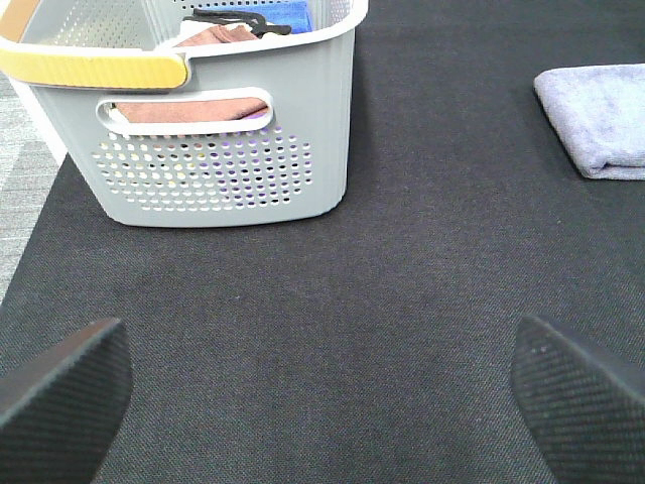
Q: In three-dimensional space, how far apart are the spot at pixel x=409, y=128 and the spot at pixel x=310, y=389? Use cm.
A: around 29.3 cm
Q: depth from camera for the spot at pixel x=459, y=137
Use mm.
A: around 511 mm
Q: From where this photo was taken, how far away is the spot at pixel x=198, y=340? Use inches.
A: around 15.0 in
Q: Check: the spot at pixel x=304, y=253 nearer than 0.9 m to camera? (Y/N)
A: Y
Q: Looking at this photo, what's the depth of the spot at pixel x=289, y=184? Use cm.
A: around 40.5 cm
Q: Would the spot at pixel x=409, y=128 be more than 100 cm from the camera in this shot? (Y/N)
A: N
